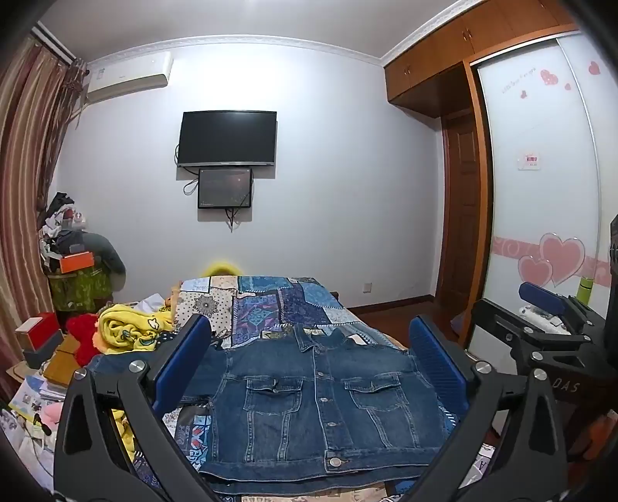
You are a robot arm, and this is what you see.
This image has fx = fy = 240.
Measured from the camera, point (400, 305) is 2.28 meters away.
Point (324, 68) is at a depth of 1.66 meters.
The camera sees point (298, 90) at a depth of 1.64 meters.
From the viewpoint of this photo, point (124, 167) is 1.34 meters away.
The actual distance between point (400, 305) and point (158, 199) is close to 2.41 meters.
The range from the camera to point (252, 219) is 1.73 meters.
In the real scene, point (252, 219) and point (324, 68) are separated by 1.51 meters, point to point.
